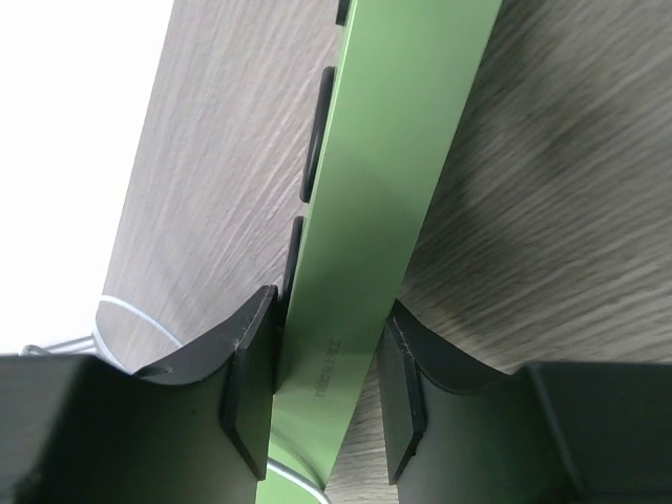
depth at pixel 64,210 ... 43.0 cm
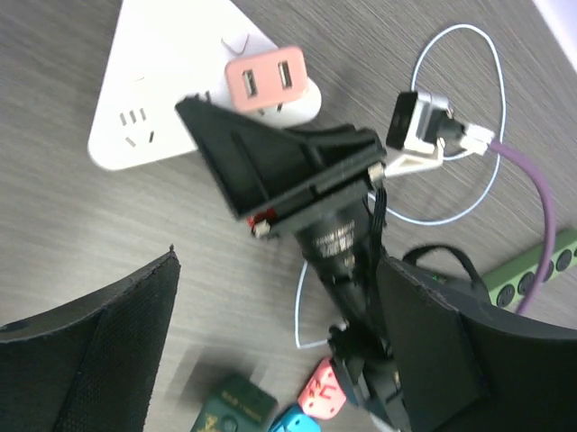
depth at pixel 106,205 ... 26.0 cm
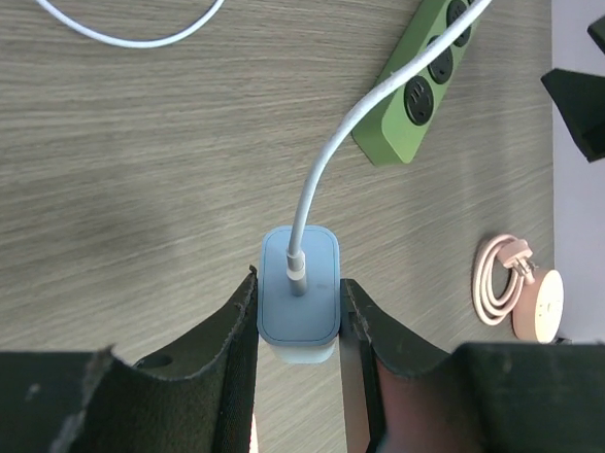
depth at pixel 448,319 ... 40.9 cm
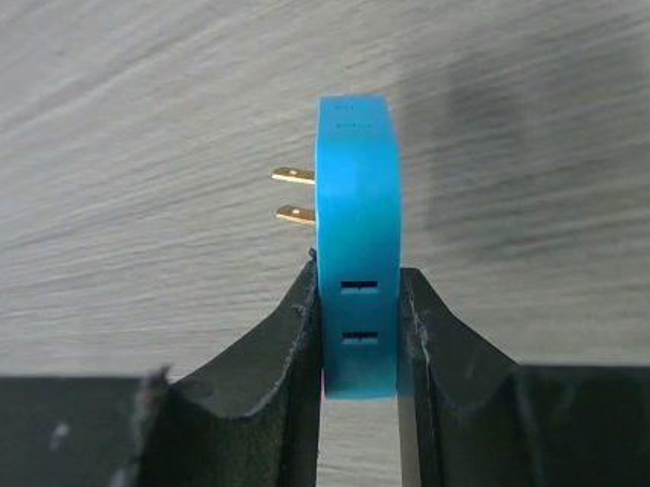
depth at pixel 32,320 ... 39.9 cm
